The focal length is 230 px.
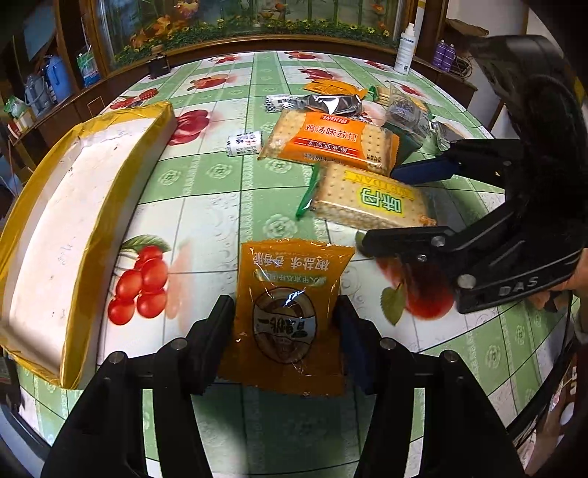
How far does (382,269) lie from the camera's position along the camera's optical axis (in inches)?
5.45

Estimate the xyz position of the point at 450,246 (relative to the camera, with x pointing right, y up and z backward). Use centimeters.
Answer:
(7.6, -0.2, -8.2)

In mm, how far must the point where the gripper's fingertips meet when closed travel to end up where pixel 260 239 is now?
43

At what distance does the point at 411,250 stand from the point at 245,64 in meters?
0.52

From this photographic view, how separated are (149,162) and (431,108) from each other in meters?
0.47

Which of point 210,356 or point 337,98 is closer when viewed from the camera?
point 210,356

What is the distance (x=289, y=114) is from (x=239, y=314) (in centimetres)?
18.1

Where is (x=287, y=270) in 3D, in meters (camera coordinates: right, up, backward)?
(0.002, -0.015, -0.115)

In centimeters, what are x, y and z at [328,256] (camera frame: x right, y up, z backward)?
(2.3, -0.8, -11.4)

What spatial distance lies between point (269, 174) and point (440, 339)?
0.18 metres

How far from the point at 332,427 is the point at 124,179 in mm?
217

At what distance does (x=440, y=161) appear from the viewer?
13.4cm

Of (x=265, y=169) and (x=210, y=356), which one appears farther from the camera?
(x=265, y=169)

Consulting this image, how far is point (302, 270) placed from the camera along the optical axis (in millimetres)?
114

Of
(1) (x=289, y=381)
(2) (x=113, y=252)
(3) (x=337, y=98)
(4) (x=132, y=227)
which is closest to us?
(1) (x=289, y=381)

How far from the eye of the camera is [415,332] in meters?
0.12

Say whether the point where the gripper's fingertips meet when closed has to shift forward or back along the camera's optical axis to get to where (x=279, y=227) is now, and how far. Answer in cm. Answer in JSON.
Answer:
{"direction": "forward", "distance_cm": 2.4}

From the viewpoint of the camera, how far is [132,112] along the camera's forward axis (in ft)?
0.68

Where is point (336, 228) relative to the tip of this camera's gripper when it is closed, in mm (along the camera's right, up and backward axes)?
(38, 44, -25)

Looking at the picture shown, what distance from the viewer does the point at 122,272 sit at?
0.439ft

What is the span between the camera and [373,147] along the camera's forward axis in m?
0.17

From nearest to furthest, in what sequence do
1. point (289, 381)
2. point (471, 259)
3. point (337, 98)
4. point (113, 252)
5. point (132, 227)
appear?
point (471, 259) < point (289, 381) < point (113, 252) < point (132, 227) < point (337, 98)

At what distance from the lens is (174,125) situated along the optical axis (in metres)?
0.22

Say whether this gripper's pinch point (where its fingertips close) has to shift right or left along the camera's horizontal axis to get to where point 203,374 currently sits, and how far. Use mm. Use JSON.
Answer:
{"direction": "left", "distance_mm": 26}

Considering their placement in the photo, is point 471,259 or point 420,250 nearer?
point 471,259

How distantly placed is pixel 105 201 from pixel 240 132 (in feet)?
0.51

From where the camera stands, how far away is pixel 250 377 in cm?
9.8
